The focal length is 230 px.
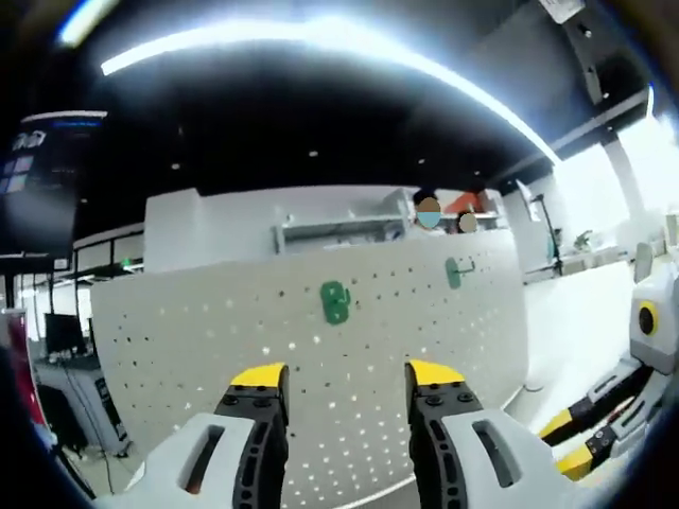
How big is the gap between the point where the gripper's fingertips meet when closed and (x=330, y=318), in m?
0.10

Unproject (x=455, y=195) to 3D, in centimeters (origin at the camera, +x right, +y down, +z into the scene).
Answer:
(212.9, -122.2, 381.0)

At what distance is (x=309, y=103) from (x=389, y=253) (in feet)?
7.33

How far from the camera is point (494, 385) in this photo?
0.983ft

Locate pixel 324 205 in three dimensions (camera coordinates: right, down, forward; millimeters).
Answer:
(-265, -726, 2941)

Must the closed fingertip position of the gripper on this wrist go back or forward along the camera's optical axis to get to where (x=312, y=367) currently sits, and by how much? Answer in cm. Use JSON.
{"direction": "forward", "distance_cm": 8.4}

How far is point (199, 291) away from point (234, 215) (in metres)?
2.66

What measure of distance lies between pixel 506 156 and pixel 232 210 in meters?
4.70

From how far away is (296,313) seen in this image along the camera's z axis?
8.40 inches

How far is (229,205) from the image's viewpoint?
2.50 meters

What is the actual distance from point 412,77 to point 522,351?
2481 millimetres

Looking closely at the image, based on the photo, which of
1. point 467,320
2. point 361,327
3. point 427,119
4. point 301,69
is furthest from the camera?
point 427,119

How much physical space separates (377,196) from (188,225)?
2634 mm

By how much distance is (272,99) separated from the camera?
5.439 ft

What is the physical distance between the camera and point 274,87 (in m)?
1.54

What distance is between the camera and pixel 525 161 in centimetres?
325.6

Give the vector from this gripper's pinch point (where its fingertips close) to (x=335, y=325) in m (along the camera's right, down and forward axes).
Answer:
(-0.006, 0.016, 0.101)

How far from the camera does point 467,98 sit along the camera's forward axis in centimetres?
193.0

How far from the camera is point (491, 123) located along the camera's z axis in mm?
2353

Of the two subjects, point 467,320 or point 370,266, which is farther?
point 467,320

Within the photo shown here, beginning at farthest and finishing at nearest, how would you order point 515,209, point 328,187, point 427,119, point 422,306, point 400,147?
point 515,209, point 328,187, point 400,147, point 427,119, point 422,306

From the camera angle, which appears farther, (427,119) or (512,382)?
(427,119)

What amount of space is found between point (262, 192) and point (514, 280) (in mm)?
2850

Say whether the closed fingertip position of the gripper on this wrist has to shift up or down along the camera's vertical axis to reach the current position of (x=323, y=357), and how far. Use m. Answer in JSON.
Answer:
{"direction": "down", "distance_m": 0.049}

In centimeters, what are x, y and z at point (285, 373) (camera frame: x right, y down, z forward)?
(-2.8, 5.5, 9.6)

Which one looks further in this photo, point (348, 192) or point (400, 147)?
point (348, 192)

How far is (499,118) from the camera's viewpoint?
7.314ft
